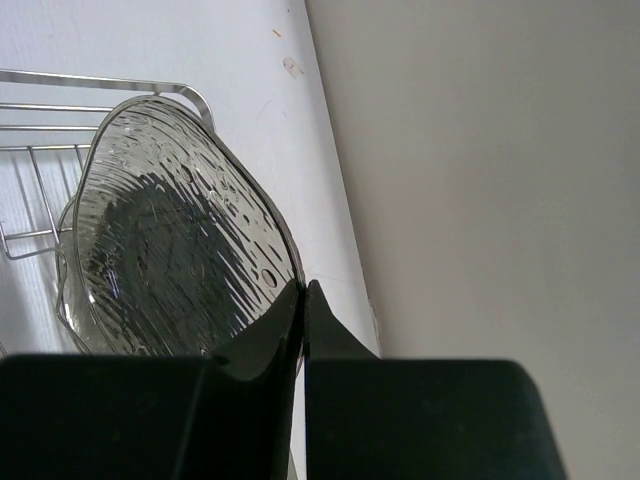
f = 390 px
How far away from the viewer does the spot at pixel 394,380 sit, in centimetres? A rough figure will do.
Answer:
Around 3 cm.
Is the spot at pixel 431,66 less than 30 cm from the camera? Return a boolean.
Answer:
False
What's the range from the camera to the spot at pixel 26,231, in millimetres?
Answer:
Somewhere near 294 mm.
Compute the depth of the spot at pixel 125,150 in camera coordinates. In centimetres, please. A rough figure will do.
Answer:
19 cm.
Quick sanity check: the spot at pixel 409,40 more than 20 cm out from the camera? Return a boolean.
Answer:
True
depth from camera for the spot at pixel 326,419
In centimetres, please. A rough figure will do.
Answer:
About 3 cm.
